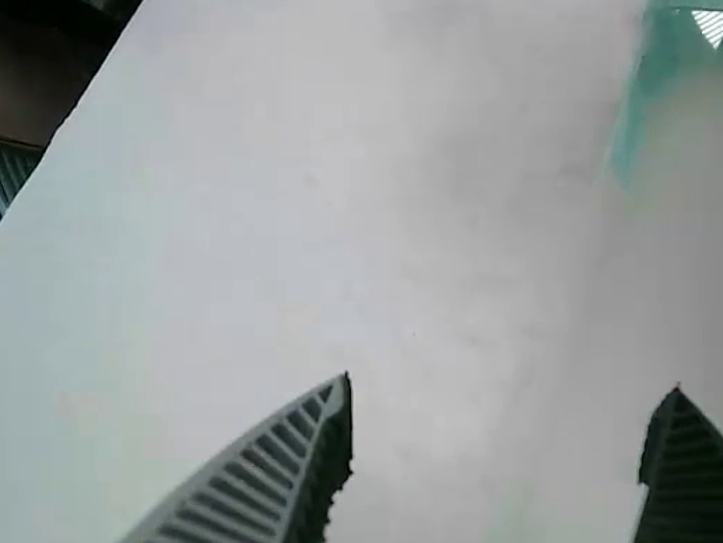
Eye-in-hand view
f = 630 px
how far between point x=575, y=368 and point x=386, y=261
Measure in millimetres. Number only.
90
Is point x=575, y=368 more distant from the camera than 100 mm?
Yes.
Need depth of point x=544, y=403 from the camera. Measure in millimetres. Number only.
224
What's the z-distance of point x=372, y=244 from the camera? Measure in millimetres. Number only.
275
